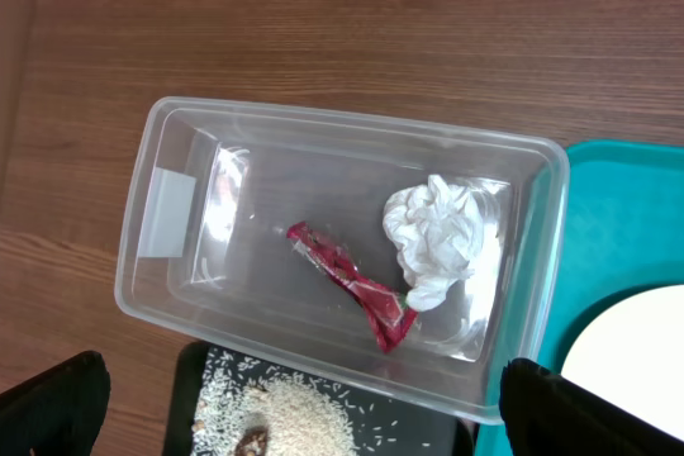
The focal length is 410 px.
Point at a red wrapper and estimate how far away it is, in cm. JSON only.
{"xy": [390, 317], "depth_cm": 35.4}
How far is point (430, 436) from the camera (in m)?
0.362
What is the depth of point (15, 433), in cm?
6.6
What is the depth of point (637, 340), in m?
0.316
